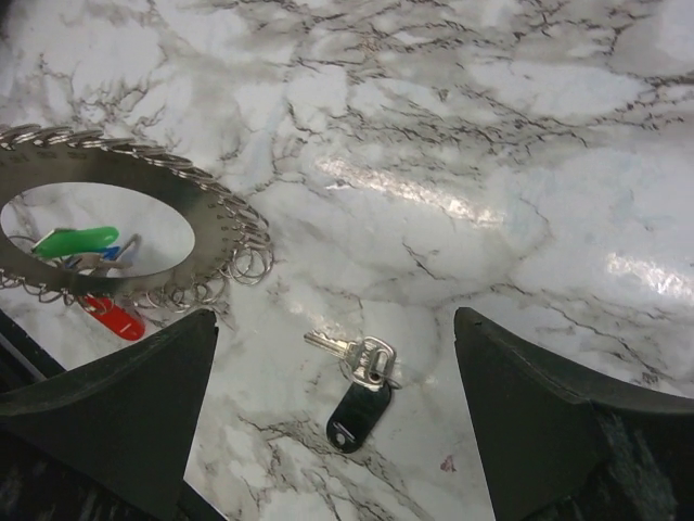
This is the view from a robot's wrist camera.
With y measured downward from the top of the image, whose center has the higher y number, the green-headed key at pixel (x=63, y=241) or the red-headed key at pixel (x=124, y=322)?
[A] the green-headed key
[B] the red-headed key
B
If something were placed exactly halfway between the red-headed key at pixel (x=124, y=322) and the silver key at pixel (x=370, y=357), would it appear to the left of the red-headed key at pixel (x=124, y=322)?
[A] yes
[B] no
B
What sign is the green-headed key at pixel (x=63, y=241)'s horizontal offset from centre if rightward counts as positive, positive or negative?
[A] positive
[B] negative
B
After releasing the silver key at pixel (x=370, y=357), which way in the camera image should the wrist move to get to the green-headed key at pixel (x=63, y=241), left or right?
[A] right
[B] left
B
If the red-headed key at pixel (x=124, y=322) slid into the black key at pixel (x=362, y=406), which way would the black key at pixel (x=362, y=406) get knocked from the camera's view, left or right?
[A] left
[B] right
B
